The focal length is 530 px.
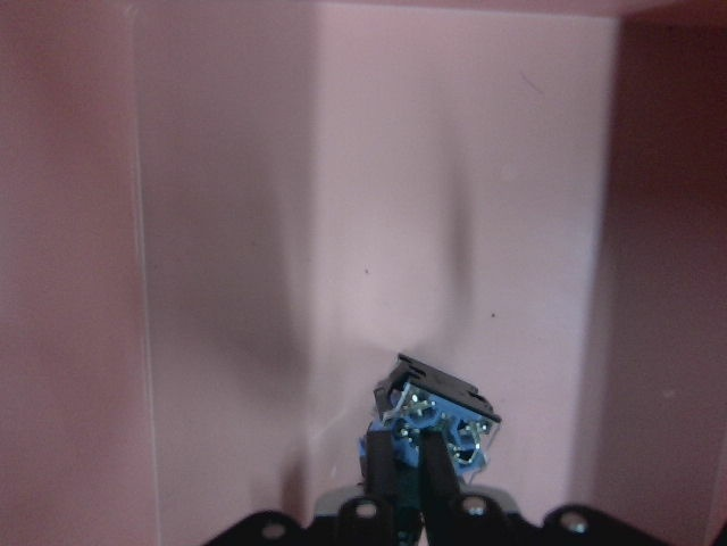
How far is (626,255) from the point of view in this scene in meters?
0.19

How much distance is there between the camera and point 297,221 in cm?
17.9

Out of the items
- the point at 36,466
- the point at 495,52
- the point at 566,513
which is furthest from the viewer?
the point at 495,52

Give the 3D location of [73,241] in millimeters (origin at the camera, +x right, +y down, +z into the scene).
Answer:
(-80, -9, 144)

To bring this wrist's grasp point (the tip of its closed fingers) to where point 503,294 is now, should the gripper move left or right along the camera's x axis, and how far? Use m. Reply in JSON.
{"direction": "right", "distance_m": 0.037}

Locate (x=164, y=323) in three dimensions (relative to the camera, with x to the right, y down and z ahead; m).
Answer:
(-0.070, 0.017, 0.183)

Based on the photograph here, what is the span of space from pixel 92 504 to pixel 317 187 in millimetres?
120

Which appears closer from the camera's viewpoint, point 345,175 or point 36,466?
point 36,466

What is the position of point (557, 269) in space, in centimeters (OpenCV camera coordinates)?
(6.8, -0.2, 18.5)

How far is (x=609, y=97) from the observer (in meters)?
0.18

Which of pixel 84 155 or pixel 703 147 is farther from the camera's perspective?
pixel 703 147

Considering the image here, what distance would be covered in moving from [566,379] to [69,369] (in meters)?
0.16

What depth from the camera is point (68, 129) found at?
14.0 centimetres

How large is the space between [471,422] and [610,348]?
0.06 m

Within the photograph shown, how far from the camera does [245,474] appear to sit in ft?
0.64

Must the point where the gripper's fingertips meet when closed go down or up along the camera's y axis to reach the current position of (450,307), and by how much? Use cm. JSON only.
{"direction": "up", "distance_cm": 4.6}

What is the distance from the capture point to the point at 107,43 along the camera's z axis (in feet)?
0.52

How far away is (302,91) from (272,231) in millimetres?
47

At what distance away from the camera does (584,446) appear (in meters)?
0.20

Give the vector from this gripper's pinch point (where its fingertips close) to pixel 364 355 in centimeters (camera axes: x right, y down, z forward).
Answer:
(-1.3, -2.9, 2.8)

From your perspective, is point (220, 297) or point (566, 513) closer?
point (566, 513)

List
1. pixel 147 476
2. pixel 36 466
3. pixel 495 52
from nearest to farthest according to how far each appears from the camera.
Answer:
1. pixel 36 466
2. pixel 495 52
3. pixel 147 476

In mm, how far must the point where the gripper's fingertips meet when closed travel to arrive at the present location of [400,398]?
20

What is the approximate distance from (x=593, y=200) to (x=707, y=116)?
1.84 inches

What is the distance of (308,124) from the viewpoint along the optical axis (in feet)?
0.57

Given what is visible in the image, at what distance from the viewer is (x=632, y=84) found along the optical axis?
0.574ft

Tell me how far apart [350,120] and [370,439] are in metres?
0.10
